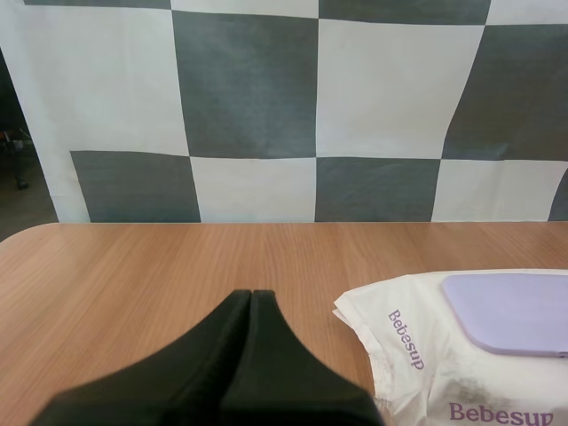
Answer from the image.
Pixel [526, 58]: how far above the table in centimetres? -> roughly 19.7 cm
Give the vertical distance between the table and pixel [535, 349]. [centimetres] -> roughly 7.5 cm
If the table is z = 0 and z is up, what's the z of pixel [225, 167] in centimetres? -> roughly 7.4 cm
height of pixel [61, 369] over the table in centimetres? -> roughly 0.0 cm
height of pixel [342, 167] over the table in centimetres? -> roughly 7.1 cm
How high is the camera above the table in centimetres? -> roughly 22.6 cm
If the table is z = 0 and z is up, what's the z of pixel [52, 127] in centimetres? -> roughly 12.4 cm
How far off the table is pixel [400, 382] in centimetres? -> roughly 3.6 cm
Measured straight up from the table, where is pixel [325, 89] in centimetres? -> roughly 16.3 cm
